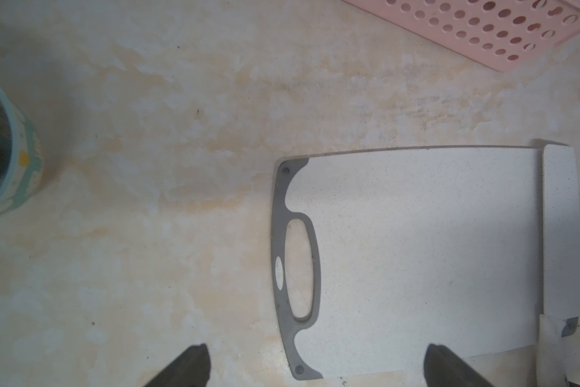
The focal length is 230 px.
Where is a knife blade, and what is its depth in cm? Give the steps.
Location: (561, 230)
Edges: (561, 145), (562, 320)
Span in pixels = √((562 - 561)² + (320 - 145)²) = 175 px
Physical span ≈ 18.4 cm
Depth = focal length × physical span / span in pixels = 230 × 18.4 / 175 = 24.2 cm
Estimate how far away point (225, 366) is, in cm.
21.2
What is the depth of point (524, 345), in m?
0.255
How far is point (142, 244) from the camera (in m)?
0.201
